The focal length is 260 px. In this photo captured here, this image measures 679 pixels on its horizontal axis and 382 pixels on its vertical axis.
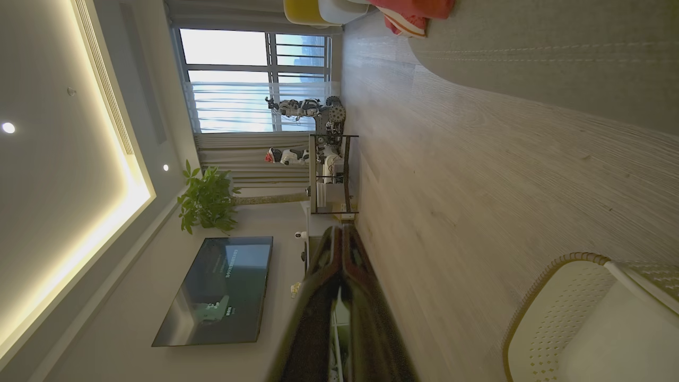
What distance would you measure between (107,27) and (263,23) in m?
1.618

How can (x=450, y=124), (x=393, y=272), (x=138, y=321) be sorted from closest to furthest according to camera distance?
(x=450, y=124) → (x=393, y=272) → (x=138, y=321)

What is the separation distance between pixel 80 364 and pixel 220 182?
2249 millimetres

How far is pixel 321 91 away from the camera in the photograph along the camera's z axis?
3645 mm

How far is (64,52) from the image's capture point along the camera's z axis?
7.677 ft

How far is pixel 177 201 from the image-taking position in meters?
3.720

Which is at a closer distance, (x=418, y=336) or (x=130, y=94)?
(x=418, y=336)

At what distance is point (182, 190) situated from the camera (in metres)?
3.974

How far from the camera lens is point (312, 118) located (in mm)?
3755

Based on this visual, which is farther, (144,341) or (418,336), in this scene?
(144,341)

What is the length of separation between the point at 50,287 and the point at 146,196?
4.421 ft

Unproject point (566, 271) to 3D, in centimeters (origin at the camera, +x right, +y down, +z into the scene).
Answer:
(31.3, 11.1, 35.6)

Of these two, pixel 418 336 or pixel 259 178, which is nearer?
pixel 418 336

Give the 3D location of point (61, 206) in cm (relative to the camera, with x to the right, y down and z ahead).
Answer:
(-253.3, 13.9, 233.3)

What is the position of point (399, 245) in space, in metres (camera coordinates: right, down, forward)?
(0.334, 0.300, 1.458)

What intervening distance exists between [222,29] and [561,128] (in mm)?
3752

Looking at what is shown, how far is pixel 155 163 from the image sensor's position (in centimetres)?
343.2

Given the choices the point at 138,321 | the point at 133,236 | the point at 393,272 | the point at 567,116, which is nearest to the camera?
the point at 567,116

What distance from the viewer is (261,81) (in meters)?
3.683

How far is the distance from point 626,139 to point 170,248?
143.65 inches

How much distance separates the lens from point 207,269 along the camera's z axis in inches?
104.70

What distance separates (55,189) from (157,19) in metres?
2.180

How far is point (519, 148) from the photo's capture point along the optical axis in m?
0.599
